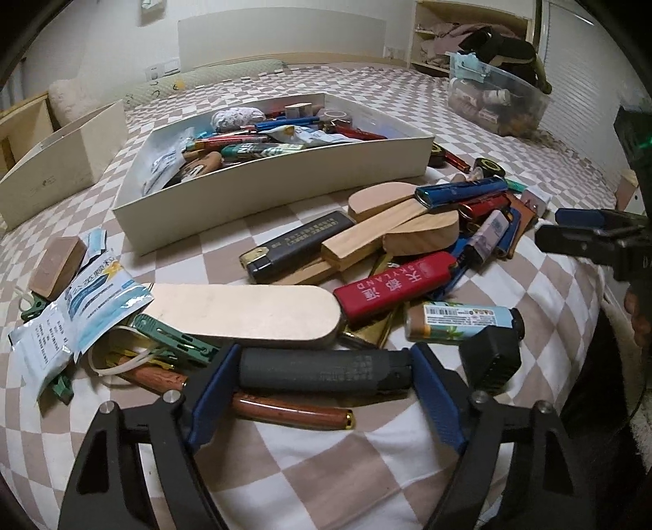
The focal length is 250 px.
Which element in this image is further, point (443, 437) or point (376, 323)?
point (376, 323)

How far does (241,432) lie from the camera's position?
0.091 m

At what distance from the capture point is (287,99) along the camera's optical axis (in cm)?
34.9

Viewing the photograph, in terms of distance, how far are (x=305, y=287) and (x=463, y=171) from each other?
0.282 m

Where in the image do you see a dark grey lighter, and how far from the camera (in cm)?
[314,371], 10.3 cm

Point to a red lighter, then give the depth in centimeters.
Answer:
(395,290), 12.5 centimeters

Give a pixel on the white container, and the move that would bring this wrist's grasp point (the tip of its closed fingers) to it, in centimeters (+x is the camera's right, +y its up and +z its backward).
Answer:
(285, 179), offset (-3.0, 11.4, -5.7)

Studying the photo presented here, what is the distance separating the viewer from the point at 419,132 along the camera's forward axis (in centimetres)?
23.6

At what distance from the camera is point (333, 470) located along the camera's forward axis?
0.080m

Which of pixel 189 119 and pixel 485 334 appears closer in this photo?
pixel 485 334

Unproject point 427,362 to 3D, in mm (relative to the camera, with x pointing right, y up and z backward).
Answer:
(42, -33, -92)

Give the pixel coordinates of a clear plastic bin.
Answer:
[497, 98]

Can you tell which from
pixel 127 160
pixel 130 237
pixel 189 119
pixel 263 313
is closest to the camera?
pixel 263 313

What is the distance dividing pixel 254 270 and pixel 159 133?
1.146ft

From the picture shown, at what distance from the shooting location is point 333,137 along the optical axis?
229mm

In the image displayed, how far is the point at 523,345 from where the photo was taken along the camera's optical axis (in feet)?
0.383

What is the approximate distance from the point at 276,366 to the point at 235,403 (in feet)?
0.083

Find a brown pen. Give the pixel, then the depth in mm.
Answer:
(294,412), 93 mm

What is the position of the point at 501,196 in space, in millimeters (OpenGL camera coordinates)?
(176, 83, -194)

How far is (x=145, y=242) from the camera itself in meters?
0.163

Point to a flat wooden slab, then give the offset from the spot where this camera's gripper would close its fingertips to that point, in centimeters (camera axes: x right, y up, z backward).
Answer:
(245, 310), offset (-3.9, 1.9, 1.0)

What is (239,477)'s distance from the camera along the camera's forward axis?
0.076 meters

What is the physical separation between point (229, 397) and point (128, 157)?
1.659 ft
